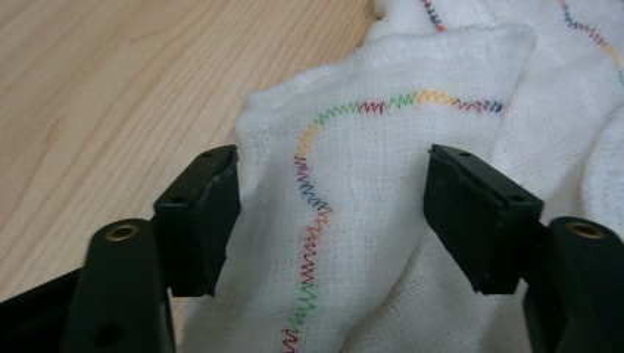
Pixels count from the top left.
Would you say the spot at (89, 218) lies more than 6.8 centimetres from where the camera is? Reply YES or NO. YES.
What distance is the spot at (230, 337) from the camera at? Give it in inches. Depth: 3.5 inches.
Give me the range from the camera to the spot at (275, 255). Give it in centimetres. It's 9.4 centimetres away.
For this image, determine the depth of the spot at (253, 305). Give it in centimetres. Roughly 9.0 centimetres.
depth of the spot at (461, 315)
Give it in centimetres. Maybe 10.4 centimetres.
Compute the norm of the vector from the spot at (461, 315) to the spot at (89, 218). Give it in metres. About 0.134 metres, straight-line.
